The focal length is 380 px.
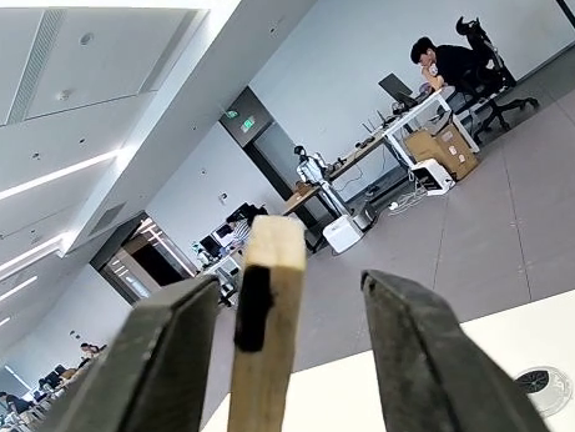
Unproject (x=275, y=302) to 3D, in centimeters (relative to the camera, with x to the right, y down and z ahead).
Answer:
(-0.3, 1.9, 8.2)

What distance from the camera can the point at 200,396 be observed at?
86 millimetres

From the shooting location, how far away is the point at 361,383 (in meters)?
0.539

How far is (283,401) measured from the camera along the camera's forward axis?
90 millimetres

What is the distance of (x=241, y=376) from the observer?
0.287ft

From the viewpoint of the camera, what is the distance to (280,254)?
86 millimetres

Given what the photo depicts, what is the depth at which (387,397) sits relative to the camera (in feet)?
0.277

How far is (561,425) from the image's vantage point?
0.295 m

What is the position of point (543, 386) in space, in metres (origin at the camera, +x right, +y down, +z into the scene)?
(0.239, 0.159, 0.336)

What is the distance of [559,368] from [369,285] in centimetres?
35.8

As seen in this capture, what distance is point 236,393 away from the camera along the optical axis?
0.090 meters

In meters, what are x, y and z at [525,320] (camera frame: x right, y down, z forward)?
(0.272, 0.119, 0.416)

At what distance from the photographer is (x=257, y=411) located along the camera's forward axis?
0.296 feet
